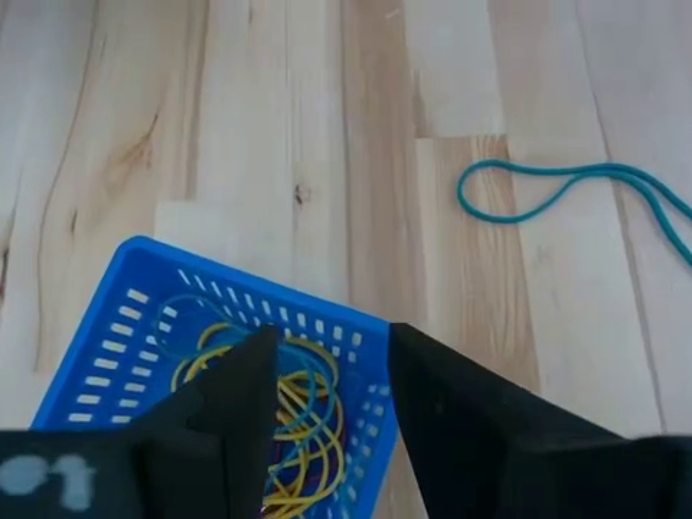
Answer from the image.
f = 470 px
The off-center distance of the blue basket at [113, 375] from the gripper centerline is 8.2 centimeters left.
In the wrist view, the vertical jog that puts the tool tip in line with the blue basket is 4.9 centimeters down.
